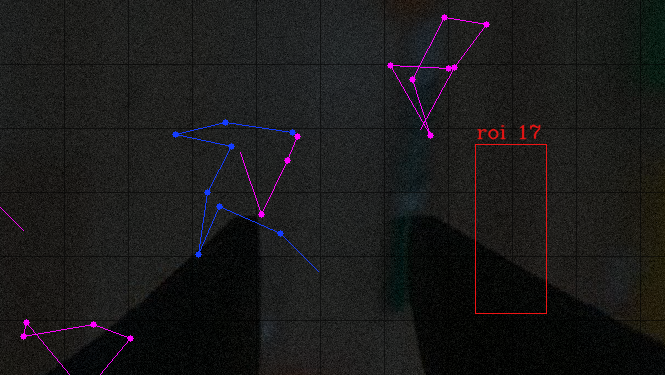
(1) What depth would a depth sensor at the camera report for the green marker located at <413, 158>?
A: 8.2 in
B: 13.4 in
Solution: B
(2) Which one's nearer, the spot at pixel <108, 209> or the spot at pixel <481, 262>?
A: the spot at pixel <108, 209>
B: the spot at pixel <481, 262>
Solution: B
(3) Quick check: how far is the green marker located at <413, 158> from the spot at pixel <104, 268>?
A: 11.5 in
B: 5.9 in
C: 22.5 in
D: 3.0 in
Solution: B
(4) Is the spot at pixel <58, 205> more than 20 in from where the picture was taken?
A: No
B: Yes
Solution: A
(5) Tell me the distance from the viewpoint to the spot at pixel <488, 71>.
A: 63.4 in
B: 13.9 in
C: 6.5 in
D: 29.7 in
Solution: B
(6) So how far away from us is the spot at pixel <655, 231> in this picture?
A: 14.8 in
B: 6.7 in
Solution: A
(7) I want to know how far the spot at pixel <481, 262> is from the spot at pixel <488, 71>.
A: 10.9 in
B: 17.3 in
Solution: A
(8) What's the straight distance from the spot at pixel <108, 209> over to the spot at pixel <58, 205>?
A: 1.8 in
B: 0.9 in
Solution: B
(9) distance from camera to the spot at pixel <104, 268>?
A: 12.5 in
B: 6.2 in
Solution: A
